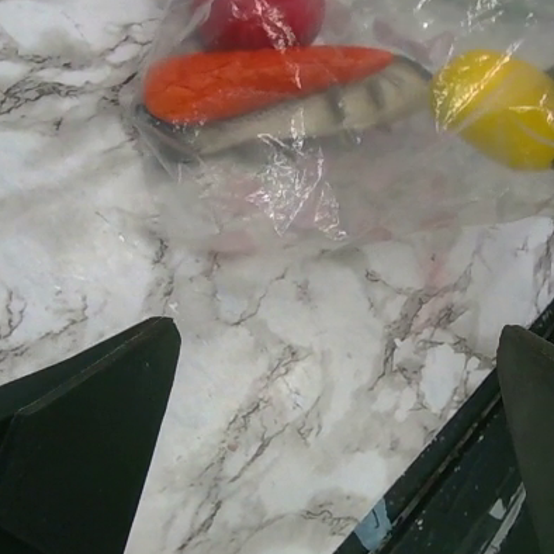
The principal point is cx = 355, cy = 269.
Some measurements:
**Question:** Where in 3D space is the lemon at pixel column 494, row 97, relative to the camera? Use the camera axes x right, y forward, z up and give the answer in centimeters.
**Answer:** (7.9, 31.4, 9.8)

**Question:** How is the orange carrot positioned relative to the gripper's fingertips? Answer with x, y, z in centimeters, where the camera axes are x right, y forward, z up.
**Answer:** (-8.0, 15.7, 12.1)

